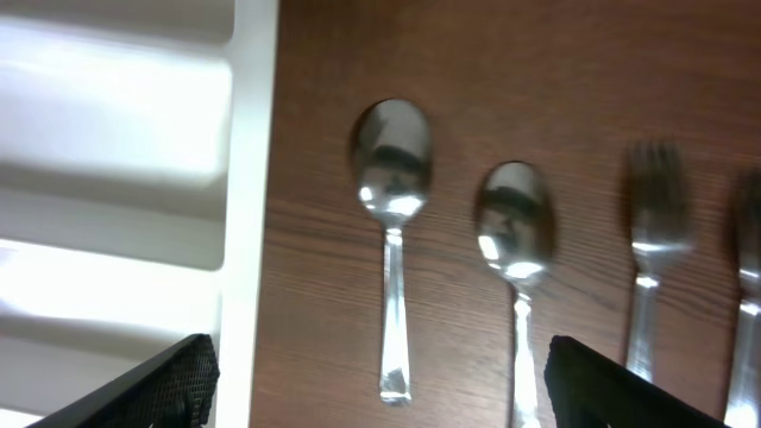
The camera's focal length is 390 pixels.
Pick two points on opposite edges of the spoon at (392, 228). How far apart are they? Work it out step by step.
True span ≈ 18.9 cm
Endpoints: (392, 99), (392, 404)
Span in the image = 404 − 99 = 305 px
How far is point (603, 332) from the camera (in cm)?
22.6
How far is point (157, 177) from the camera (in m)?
0.23
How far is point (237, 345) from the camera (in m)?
0.19
